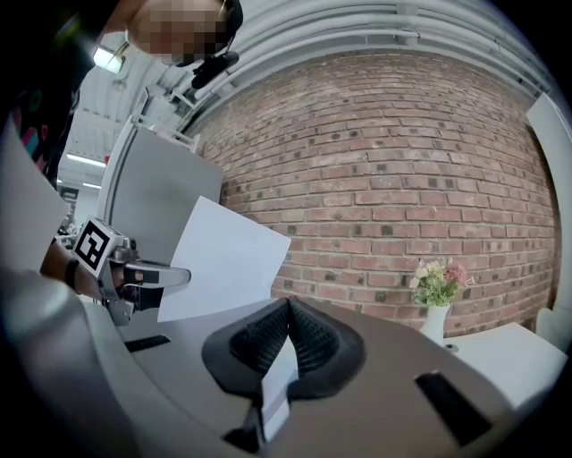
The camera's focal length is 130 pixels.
**Question:** Kindly provide the distance between the point at 180,216 and the brick wall at pixel 403,179.
**Answer:** 0.966 meters

**Question:** Kindly provide the distance between the point at 280,128 and the point at 363,210.
**Answer:** 0.649 meters

**Question:** Kindly provide the distance between the point at 409,184 and the point at 273,162.
**Answer:** 0.631 meters

**Question:** Kindly provide the distance between the point at 349,238 and the point at 332,199.
**Answer:** 0.169 meters

**Question:** The point at 363,210 is how far from the camera?
**Answer:** 0.472 meters

